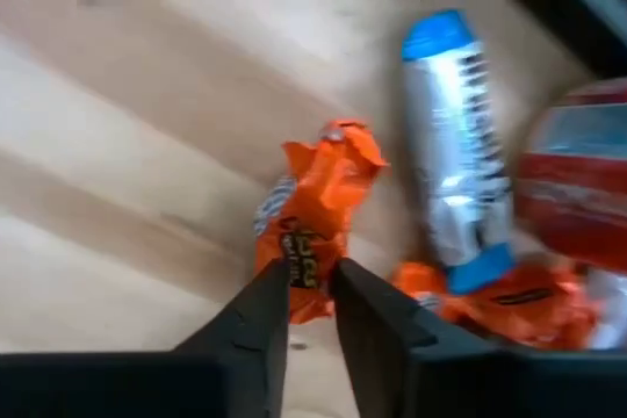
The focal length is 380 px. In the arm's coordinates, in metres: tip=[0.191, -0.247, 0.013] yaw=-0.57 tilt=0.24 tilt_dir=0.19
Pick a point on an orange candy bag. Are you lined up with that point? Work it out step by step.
Orange candy bag: at (303, 215)
Going straight down, the gripper lands at: (315, 273)
Gap right in the picture ~ -0.006 m
Gap up in the picture ~ 0.018 m
Picture right, in the arm's axes = (cos(yaw), sin(yaw)) = (cos(-0.57), sin(-0.57)) = (0.842, -0.540)
Picture up, in the arm's axes = (-sin(yaw), cos(yaw)) = (0.540, 0.842)
Move = gap right * picture right + gap up * picture up = -0.006 * (0.842, -0.540) + 0.018 * (0.540, 0.842) = (0.005, 0.018) m
Goal = tip + move = (0.191, -0.247) + (0.005, 0.018) = (0.196, -0.229) m
Distance to move = sqrt(0.005**2 + 0.018**2) = 0.019 m
Lined up (within 0.02 m)? 0.019 < 0.02, so yes
